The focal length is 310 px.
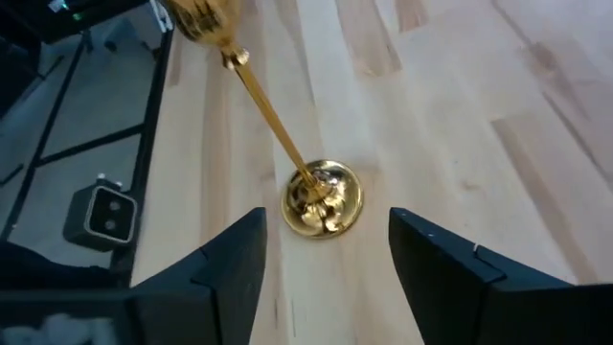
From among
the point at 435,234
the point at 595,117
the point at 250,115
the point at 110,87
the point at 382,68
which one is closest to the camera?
the point at 435,234

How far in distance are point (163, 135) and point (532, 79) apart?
1.180 ft

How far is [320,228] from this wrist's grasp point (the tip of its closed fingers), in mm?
128

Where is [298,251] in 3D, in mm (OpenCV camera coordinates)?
(-5, 61, 237)

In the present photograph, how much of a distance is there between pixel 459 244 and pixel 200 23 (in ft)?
0.336

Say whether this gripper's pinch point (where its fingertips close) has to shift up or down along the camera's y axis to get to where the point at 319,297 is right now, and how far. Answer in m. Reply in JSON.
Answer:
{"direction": "down", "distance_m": 0.069}

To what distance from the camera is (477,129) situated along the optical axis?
0.238 metres

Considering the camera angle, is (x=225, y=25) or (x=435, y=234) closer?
(x=435, y=234)

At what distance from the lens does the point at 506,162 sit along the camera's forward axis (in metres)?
0.220

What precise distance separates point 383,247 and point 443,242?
0.149 meters

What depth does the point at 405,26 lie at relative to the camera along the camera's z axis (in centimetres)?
31.4

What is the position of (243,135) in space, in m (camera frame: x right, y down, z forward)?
(-0.062, -0.037, 0.311)

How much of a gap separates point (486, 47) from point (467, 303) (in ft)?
0.920

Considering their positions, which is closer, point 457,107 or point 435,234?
point 435,234

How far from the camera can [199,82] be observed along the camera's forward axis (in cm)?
37.5

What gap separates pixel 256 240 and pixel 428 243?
4.6cm

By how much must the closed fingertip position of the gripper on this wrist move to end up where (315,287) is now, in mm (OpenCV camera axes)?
(-3, 63, 111)

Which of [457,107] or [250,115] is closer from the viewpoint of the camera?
[457,107]

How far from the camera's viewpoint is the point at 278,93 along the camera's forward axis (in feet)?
1.063

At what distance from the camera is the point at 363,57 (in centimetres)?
31.1

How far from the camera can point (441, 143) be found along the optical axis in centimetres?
24.2

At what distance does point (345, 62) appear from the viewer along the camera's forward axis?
0.315 meters

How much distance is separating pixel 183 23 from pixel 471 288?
11.7 centimetres

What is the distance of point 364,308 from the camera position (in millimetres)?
204

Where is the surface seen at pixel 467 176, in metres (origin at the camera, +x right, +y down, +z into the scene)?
(0.118, 0.003, 0.224)

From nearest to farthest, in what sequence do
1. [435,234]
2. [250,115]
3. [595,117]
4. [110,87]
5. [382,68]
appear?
[435,234] < [595,117] < [382,68] < [250,115] < [110,87]

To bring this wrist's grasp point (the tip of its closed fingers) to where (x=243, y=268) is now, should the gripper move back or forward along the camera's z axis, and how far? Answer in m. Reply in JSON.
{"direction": "back", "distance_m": 0.033}
